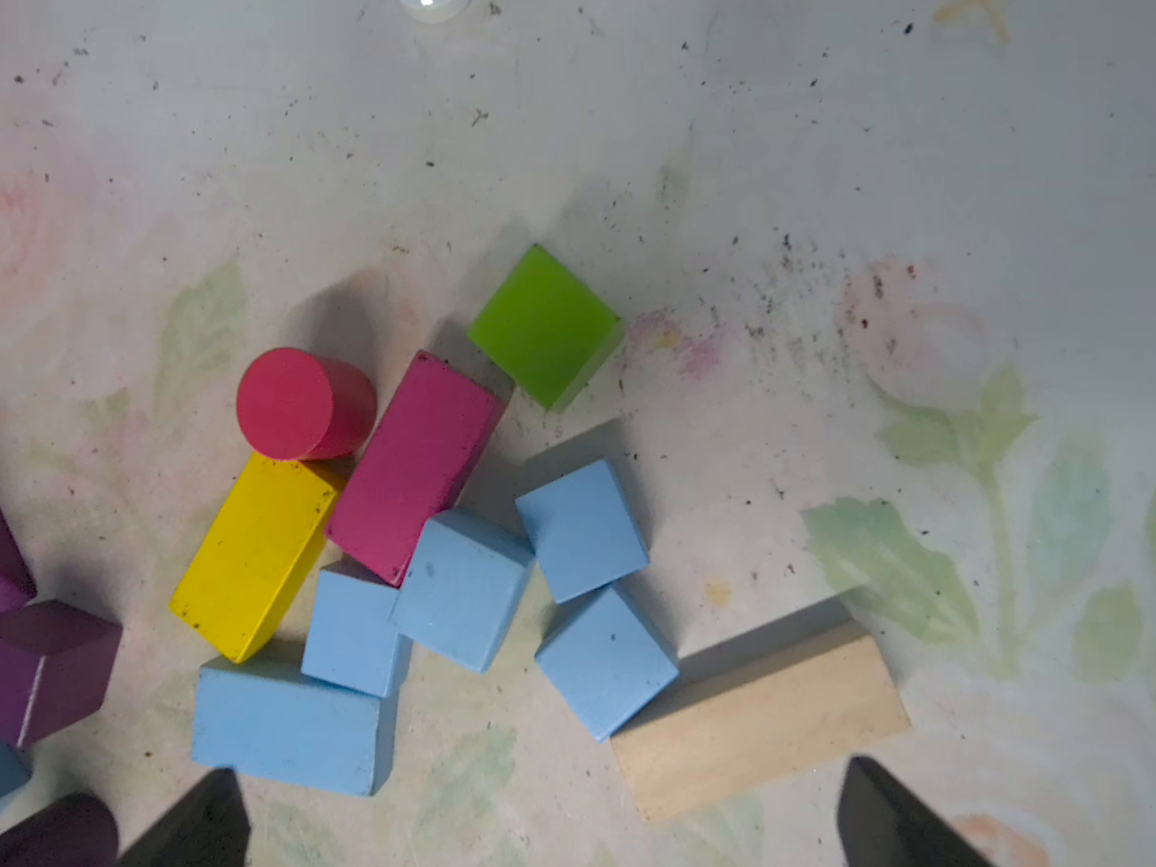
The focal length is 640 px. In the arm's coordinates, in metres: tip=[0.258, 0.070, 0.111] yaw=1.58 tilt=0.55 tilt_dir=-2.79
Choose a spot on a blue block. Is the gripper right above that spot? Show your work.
Blue block: at (605, 656)
Going straight down, the gripper lands at: (593, 635)
Offset right in the image ≈ 0.003 m
Offset up in the image ≈ -0.005 m
Image right, in the arm's axes = (cos(yaw), sin(yaw)) = (cos(1.58), sin(1.58)) = (-0.009, 1.000)
Image up, in the arm's axes = (-sin(yaw), cos(yaw)) = (-1.000, -0.009)
Move = offset right × image right + offset up × image up = 0.003 × (-0.009, 1.000) + (-0.005) × (-1.000, -0.009) = (0.005, 0.003) m
Target = tip + move = (0.258, 0.070) + (0.005, 0.003) = (0.263, 0.073) m
Distance to move = √(0.005² + 0.003²) = 0.006 m
Lined up (within 0.02 m)? 0.006 < 0.02, so yes
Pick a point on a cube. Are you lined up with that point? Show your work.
Cube: at (471, 565)
Going straight down, the gripper lands at: (593, 635)
Offset right in the image ≈ -0.031 m
Offset up in the image ≈ 0.019 m
Image right, in the arm's axes = (cos(yaw), sin(yaw)) = (cos(1.58), sin(1.58)) = (-0.009, 1.000)
Image up, in the arm's axes = (-sin(yaw), cos(yaw)) = (-1.000, -0.009)
Move = offset right × image right + offset up × image up = -0.031 × (-0.009, 1.000) + 0.019 × (-1.000, -0.009) = (-0.019, -0.031) m
Target = tip + move = (0.258, 0.070) + (-0.019, -0.031) = (0.239, 0.039) m
Distance to move = √((-0.019)² + (-0.031)²) = 0.036 m
Lined up (within 0.02 m)? 0.036 ≥ 0.02, so no
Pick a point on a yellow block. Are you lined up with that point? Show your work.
Yellow block: at (255, 557)
Going straight down, the gripper lands at: (593, 635)
Offset right in the image ≈ -0.103 m
Offset up in the image ≈ 0.017 m
Image right, in the arm's axes = (cos(yaw), sin(yaw)) = (cos(1.58), sin(1.58)) = (-0.009, 1.000)
Image up, in the arm's axes = (-sin(yaw), cos(yaw)) = (-1.000, -0.009)
Move = offset right × image right + offset up × image up = -0.103 × (-0.009, 1.000) + 0.017 × (-1.000, -0.009) = (-0.016, -0.103) m
Target = tip + move = (0.258, 0.070) + (-0.016, -0.103) = (0.242, -0.033) m
Distance to move = √((-0.016)² + (-0.103)²) = 0.104 m
Lined up (within 0.02 m)? 0.104 ≥ 0.02, so no
